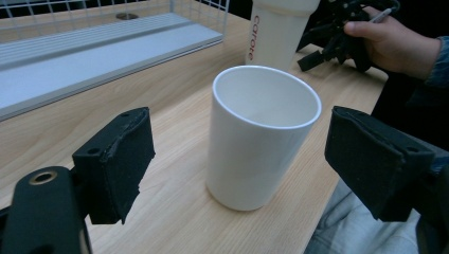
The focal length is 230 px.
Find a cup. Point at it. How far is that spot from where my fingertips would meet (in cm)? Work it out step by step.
Where the fingertips would meet: pixel (245, 131), depth ≈ 11.2 cm
Cup: pixel (266, 113), depth ≈ 19.7 cm
Ahead = object depth - fingertip depth = 19.7 - 11.2 = 8.5 cm
Right of the fingertips ≈ 2.6 cm
Down from the fingertips ≈ -1.3 cm
Straight-line distance = √(ahead² + right² + down²) = √(8.5² + 2.6² + (-1.3)²) = 9.0 cm
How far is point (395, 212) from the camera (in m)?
0.07
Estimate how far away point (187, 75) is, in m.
0.36
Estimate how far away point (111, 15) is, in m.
0.50
